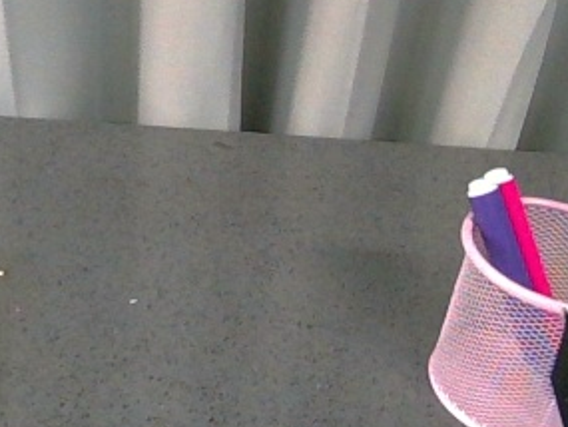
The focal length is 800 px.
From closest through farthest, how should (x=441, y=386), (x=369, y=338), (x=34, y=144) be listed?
1. (x=441, y=386)
2. (x=369, y=338)
3. (x=34, y=144)

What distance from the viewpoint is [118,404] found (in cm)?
41.0

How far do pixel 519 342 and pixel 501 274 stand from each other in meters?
0.034

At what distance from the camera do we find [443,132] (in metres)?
0.714

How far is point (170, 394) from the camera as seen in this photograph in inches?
16.64

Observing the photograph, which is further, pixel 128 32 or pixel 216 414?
pixel 128 32

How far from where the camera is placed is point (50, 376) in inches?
16.45

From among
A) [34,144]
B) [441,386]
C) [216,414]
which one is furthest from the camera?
[34,144]

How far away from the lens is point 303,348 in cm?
46.6

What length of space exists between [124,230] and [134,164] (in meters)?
0.090

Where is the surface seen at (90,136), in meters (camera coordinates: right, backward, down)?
(-0.160, -0.642, -0.063)

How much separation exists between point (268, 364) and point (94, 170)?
0.232m

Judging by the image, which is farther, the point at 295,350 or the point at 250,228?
the point at 250,228

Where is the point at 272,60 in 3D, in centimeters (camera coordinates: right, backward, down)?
(-1.1, -67.7, -12.9)

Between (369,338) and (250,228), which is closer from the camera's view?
(369,338)

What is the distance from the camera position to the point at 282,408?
0.426 metres

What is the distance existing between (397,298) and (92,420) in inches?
8.29

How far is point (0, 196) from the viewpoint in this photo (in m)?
0.552

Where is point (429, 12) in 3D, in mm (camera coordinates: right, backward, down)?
(118, -675, -166)

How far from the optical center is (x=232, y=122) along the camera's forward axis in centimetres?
67.5

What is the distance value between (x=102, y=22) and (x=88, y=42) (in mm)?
20

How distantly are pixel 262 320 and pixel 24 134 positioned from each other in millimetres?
280

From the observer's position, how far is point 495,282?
0.384m
